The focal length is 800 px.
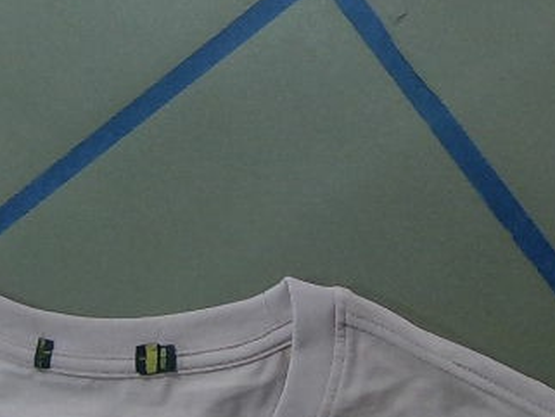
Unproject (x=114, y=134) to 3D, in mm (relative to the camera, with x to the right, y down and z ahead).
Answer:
(-69, -31, 342)

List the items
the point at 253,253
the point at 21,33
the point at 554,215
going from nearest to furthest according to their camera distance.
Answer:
the point at 554,215 < the point at 253,253 < the point at 21,33

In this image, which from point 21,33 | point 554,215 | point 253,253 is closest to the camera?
point 554,215

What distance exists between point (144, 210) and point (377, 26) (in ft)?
0.40

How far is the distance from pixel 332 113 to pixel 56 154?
121mm

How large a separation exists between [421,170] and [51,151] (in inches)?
6.21

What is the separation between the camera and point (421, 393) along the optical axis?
0.994 ft

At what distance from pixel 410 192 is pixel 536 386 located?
0.284 ft

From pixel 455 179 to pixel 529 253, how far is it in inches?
1.56

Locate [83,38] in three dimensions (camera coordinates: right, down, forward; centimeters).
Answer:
(-8.4, -7.3, 35.0)

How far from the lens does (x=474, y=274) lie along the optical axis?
0.30 meters

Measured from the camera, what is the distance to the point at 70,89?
34.8 centimetres

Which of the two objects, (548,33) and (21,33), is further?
(21,33)

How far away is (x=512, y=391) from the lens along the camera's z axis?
0.970 feet

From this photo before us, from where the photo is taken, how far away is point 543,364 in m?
0.29

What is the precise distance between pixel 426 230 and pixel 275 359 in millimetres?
78

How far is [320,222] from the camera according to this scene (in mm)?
318

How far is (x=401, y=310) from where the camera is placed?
1.010 feet

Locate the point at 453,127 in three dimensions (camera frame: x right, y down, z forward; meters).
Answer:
(0.068, -0.031, 0.312)

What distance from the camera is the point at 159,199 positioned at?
334 millimetres

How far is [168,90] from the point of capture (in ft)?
1.11

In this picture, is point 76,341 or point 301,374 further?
point 76,341

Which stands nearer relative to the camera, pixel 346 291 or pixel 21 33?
pixel 346 291
